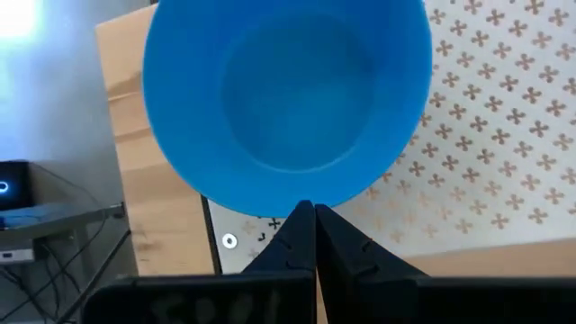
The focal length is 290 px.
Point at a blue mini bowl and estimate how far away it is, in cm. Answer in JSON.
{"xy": [286, 80], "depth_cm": 16.0}
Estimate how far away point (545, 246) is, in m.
0.136
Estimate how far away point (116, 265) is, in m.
1.379
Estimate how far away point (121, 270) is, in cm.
137.3
